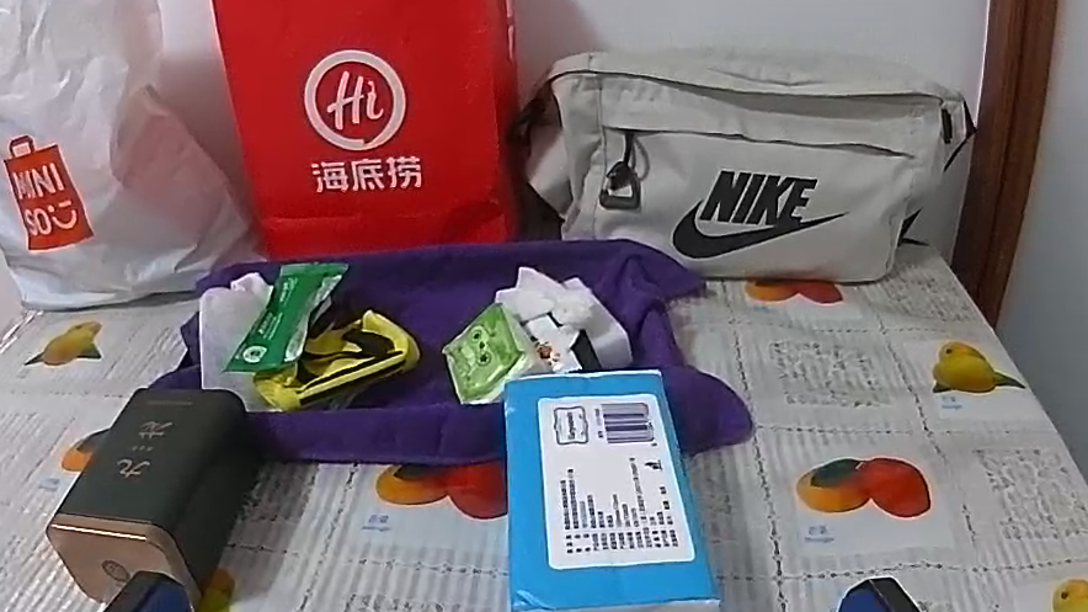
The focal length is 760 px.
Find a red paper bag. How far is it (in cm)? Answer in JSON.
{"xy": [371, 105], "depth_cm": 57.4}
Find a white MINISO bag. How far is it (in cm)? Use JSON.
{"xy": [69, 154], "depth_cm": 52.0}
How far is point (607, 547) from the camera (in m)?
0.324
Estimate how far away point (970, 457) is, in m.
0.425
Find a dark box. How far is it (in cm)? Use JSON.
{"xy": [149, 487], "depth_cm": 35.8}
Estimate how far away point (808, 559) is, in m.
0.376
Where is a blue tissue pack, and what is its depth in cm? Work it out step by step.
Pixel: (611, 511)
Endpoints: (507, 528), (699, 521)
Size in the image = sqrt((699 - 507)**2 + (528 - 521)**2) = 192 px
Physical size ~ 8.8 cm
Distance = focal length * physical size / size in the image = 760 * 8.8 / 192 = 34.8 cm
